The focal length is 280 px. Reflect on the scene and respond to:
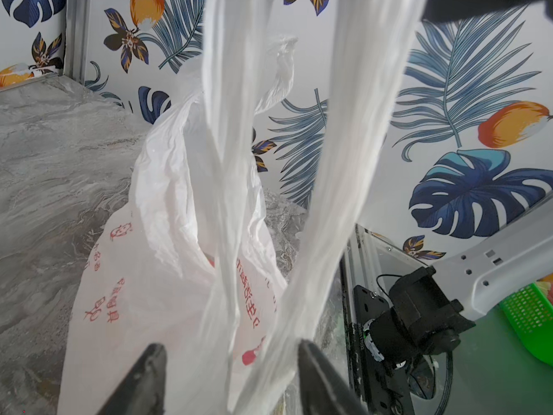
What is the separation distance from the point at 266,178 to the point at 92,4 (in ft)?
1.703

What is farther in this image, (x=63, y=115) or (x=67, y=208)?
(x=63, y=115)

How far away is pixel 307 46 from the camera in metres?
0.541

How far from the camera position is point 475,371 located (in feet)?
1.861

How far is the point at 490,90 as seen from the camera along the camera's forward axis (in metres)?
0.552

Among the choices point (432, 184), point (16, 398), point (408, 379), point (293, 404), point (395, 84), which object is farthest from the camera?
point (432, 184)

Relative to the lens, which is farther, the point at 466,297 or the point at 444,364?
the point at 444,364

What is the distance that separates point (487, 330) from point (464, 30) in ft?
1.845

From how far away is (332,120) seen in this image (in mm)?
74

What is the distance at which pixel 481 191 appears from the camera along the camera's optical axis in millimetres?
652

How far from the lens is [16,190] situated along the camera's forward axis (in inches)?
13.15

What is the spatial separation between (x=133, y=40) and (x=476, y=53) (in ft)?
2.128

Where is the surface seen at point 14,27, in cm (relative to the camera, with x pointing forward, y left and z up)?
(44.0, 47.9, 30.9)

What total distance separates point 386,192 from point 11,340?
68.5 centimetres

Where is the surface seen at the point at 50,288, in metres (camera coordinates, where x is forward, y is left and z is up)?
(0.285, 0.254, -0.086)

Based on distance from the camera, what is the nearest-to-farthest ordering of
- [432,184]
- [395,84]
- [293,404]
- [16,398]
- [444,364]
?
[395,84] → [16,398] → [293,404] → [444,364] → [432,184]

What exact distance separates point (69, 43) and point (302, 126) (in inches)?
21.85

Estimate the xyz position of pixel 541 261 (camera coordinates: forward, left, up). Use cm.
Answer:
(35.5, -28.2, -5.4)

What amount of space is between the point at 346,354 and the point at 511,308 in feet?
1.634

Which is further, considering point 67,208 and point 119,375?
point 67,208

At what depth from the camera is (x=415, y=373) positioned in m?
0.466

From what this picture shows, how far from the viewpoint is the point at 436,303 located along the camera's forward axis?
1.318 ft

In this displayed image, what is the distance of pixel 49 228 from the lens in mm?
326
